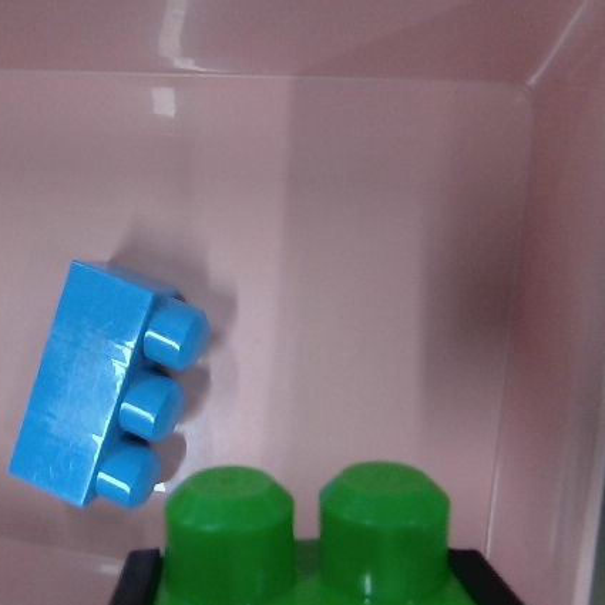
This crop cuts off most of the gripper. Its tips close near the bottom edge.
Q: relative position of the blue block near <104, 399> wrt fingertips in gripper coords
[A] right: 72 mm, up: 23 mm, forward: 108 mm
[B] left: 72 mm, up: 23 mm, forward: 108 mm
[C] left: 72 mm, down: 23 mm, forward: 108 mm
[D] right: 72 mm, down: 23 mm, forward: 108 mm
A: [B]
